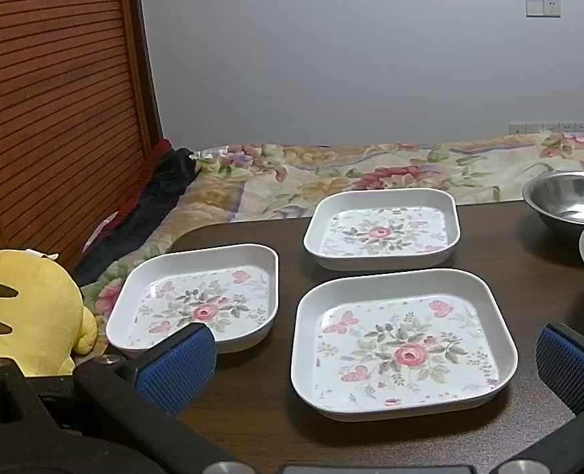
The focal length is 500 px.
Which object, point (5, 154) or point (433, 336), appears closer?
point (433, 336)

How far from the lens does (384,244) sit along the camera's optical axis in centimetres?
46.4

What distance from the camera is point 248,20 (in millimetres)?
2050

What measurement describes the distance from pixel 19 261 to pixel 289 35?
1.688 m

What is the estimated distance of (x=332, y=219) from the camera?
528mm

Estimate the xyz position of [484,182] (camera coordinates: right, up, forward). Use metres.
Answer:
(0.490, 0.137, 1.207)

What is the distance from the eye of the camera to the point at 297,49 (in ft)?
6.808

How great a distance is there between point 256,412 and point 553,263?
0.923 ft

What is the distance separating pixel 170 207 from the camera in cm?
119.9

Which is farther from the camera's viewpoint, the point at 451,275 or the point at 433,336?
the point at 451,275

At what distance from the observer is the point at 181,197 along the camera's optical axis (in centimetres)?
125.5

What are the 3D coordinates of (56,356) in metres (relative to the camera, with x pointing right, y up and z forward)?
(-0.352, -0.175, 0.665)

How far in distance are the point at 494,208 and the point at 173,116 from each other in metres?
2.048

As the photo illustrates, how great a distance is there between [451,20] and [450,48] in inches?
4.85

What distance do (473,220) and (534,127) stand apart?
186.4cm

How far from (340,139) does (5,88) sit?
163.8 centimetres

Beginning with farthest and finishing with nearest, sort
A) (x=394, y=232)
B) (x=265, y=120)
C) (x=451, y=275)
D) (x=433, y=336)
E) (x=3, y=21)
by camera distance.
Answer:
(x=265, y=120)
(x=3, y=21)
(x=394, y=232)
(x=451, y=275)
(x=433, y=336)

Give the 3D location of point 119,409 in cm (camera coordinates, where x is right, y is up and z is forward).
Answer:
(-3.1, -3.0, 8.1)

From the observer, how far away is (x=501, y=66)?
1.951 metres

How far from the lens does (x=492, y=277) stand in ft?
1.293

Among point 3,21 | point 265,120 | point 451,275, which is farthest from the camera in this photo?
point 265,120

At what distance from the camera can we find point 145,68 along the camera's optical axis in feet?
4.294

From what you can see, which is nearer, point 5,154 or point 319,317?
point 319,317
